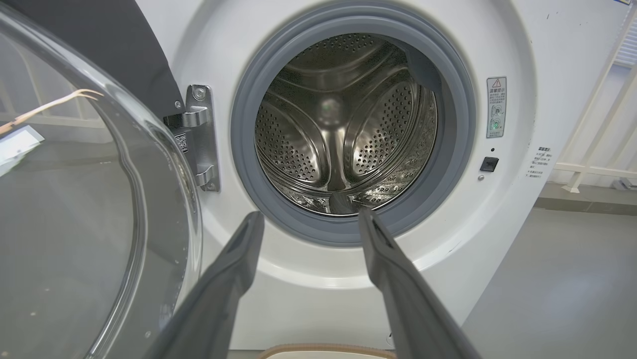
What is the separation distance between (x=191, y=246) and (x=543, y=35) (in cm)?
40.5

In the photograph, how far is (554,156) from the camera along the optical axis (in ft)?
1.061

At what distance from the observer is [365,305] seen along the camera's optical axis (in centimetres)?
43.4

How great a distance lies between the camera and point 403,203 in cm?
40.7

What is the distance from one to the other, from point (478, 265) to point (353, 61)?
0.470 metres

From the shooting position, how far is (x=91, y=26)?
0.469ft

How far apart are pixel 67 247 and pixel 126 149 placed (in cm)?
7.4

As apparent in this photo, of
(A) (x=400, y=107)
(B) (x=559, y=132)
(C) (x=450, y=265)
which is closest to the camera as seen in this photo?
(B) (x=559, y=132)

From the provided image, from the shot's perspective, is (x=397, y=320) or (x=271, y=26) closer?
(x=397, y=320)

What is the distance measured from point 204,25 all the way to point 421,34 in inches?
9.09

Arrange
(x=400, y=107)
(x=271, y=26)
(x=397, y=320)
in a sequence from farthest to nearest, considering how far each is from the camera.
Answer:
(x=400, y=107) → (x=271, y=26) → (x=397, y=320)

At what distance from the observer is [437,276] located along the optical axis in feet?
1.346

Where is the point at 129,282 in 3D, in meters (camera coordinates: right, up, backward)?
(-0.166, -0.096, -0.208)

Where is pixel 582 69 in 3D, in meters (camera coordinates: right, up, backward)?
(0.319, 0.126, -0.273)

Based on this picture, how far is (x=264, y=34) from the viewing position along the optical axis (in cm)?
25.6

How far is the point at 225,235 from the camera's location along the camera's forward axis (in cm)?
36.1

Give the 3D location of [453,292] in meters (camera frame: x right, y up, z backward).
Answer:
(0.245, -0.216, -0.433)

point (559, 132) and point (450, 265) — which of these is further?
point (450, 265)

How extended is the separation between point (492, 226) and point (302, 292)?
0.321 metres

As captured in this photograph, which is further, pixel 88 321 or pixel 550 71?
pixel 550 71

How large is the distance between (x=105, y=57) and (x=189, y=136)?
0.114 metres

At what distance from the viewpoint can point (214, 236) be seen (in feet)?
1.145

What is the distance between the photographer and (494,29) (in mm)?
264
